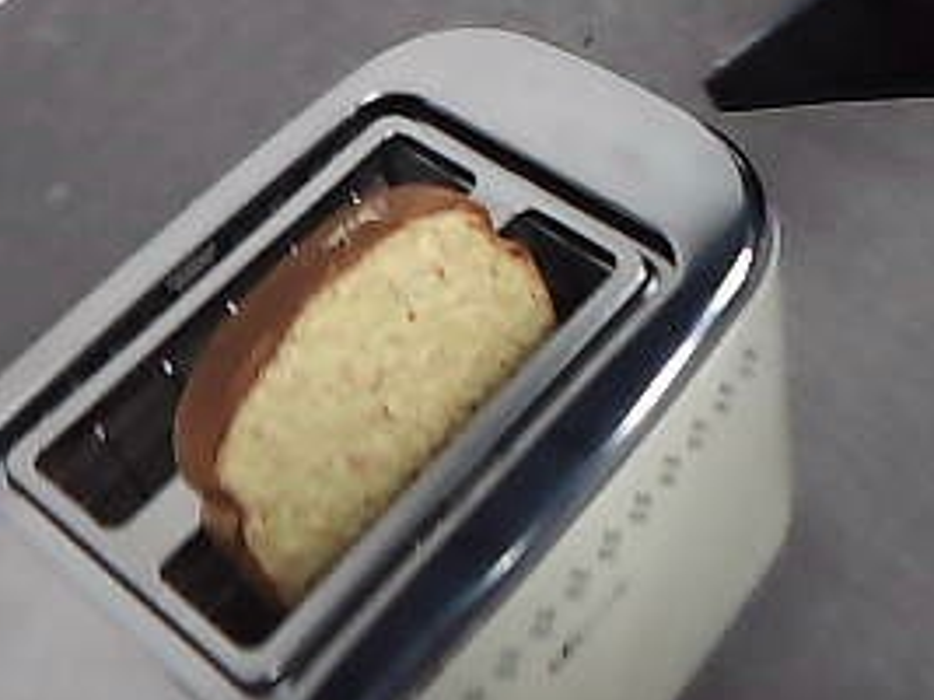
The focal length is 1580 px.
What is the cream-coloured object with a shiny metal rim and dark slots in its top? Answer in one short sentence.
It is a toaster.
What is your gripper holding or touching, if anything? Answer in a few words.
Nothing that you can see.
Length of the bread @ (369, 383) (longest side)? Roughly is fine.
10 cm
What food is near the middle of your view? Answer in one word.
Bread
